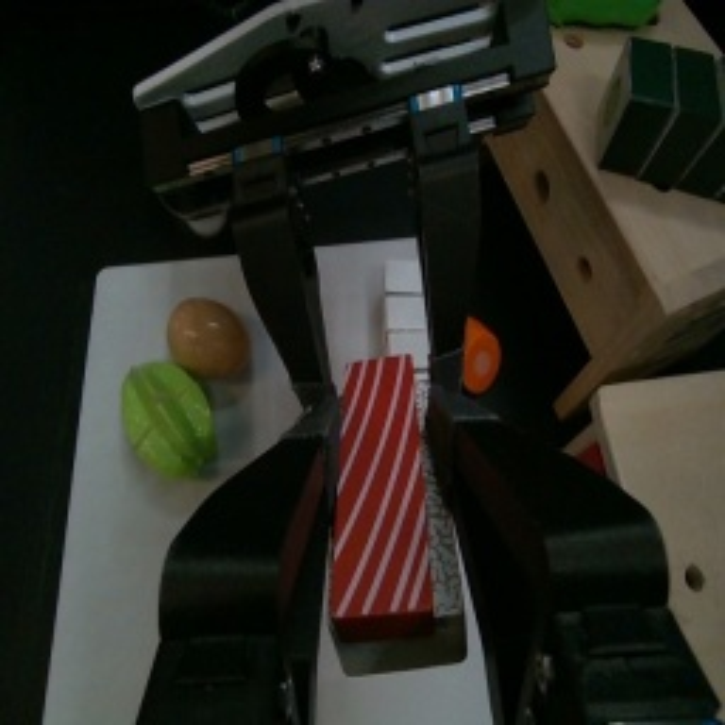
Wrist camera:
Teleop here, how wide is the brown ball so I can set the jaws?
=> 0.054 metres.
